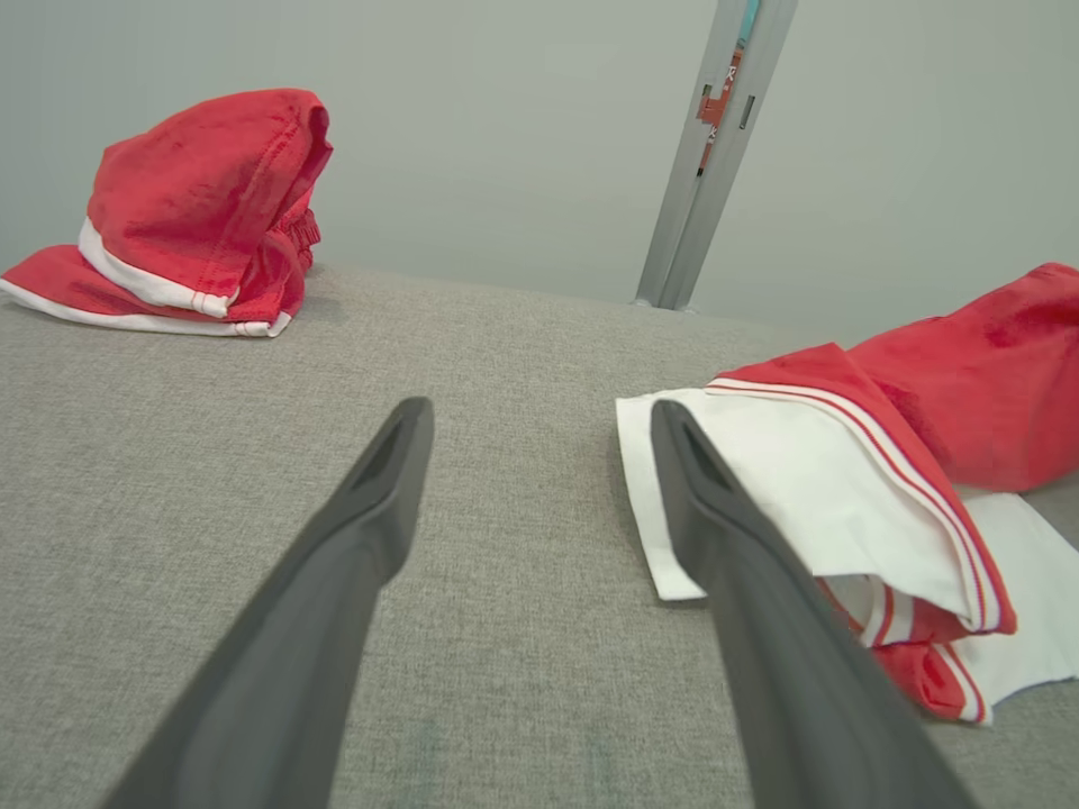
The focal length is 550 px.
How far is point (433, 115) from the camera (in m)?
0.609
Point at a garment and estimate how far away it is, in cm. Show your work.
Position in the image: (188, 262)
Opposite edges: (154, 330), (170, 118)
Apparent size = √((170 − 154)² + (330 − 118)²) = 213 px
Physical size ≈ 11.1 cm
Depth = focal length × physical size ÷ apparent size = 550 × 11.1 ÷ 213 = 28.7 cm
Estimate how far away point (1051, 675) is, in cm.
19.3
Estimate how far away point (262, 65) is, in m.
0.581
